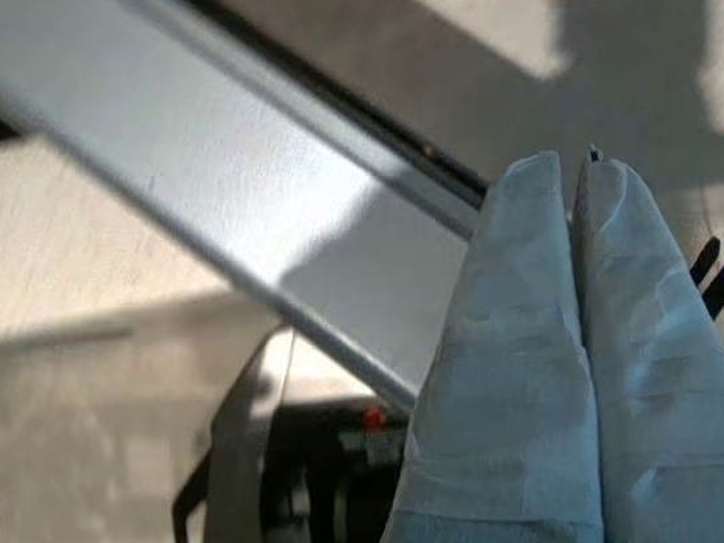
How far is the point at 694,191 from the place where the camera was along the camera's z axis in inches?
15.05

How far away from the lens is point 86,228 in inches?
18.84

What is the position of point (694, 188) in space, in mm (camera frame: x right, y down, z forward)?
(154, -38, 382)

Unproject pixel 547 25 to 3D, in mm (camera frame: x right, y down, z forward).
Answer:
(88, -118, 399)

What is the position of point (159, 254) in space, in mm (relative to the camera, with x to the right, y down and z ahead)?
(-104, -9, 466)

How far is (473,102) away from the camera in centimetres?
41.3

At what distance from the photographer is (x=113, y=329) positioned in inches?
18.88

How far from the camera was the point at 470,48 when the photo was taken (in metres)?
0.41

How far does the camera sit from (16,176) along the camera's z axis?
0.49 metres

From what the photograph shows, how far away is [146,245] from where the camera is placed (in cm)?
46.8

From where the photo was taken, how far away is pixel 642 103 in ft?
1.27

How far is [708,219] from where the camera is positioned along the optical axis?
0.38 meters
